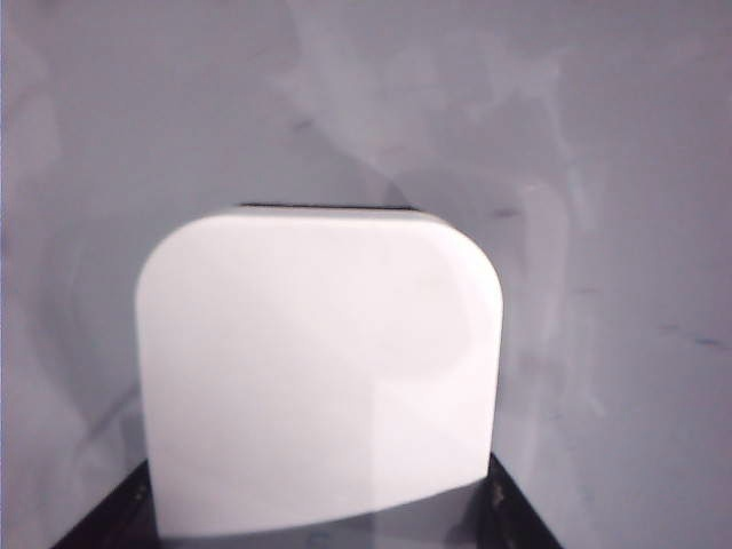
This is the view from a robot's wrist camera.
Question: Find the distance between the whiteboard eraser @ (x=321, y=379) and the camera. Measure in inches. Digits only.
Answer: 3.5

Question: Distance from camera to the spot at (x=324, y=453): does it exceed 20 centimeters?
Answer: no

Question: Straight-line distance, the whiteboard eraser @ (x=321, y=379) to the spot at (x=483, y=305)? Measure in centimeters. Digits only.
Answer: 3.1

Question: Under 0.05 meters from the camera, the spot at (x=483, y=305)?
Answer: no

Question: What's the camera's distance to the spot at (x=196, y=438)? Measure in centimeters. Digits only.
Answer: 9.0

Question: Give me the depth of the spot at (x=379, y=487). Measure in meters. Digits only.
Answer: 0.094

